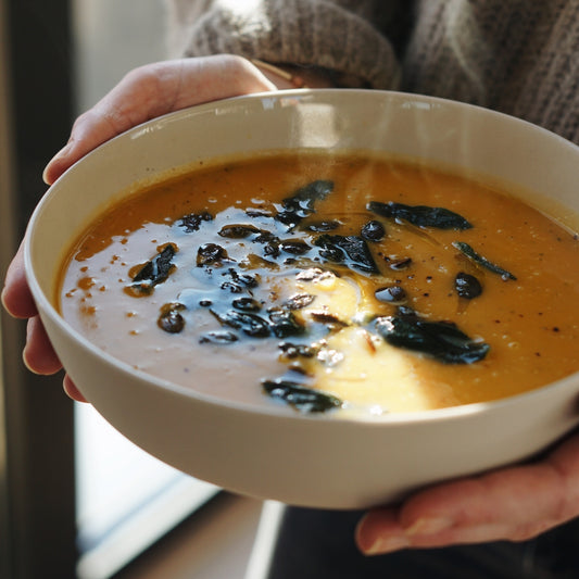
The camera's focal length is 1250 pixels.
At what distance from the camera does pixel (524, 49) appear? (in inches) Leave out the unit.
22.0

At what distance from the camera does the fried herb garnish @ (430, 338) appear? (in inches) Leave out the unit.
16.2

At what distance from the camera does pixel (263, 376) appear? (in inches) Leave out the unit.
15.6

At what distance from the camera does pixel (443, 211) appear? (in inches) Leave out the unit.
19.1

